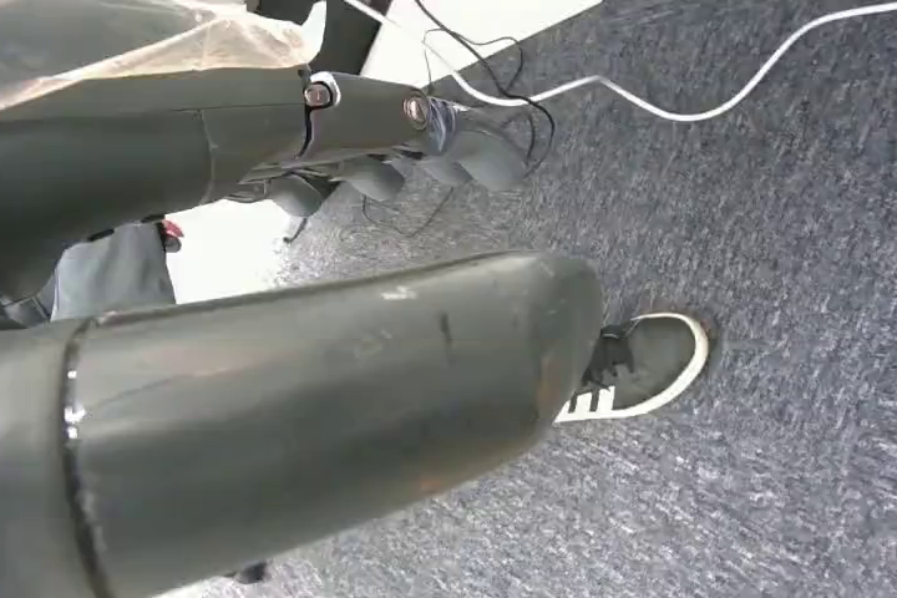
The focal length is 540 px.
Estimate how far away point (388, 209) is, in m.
1.030
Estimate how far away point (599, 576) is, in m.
0.547
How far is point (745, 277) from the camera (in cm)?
52.4
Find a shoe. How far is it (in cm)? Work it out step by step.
Pixel: (652, 349)
Edges: (621, 324), (638, 413)
Apparent size = sqrt((638 - 621)^2 + (413 - 324)^2) = 91 px
Real size: about 9.4 cm
Distance from the camera = focal length * real size / apparent size = 540 * 9.4 / 91 = 55.8 cm
